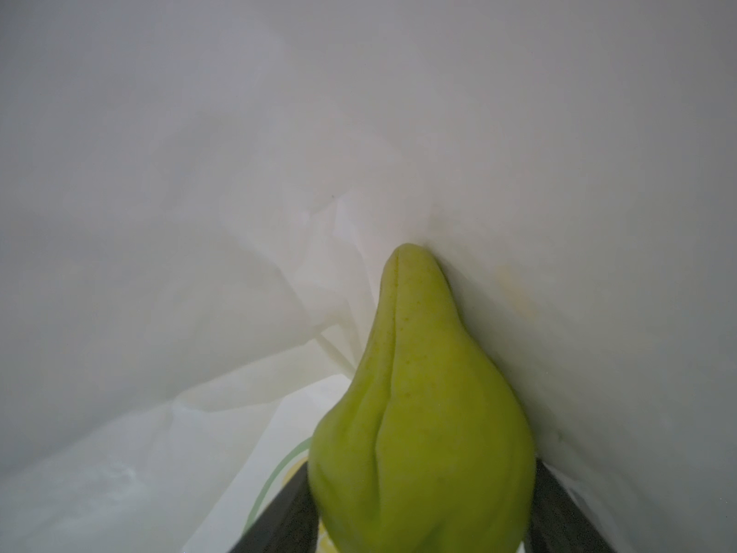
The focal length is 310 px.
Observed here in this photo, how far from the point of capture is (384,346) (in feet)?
0.266

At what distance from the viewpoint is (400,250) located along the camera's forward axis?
0.324 ft

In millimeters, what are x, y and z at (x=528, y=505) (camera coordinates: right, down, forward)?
(38, 51, 69)

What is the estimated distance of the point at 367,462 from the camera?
68 millimetres

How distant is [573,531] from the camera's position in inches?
2.22

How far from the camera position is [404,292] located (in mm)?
88

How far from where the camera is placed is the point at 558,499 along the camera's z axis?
0.064 m

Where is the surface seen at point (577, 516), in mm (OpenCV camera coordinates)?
(44, 47, 59)

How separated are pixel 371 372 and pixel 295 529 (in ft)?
0.116

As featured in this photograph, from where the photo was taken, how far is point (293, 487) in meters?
0.078

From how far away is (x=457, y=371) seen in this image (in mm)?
73

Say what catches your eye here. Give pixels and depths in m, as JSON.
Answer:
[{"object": "green pear", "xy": [422, 406], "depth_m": 0.070}]
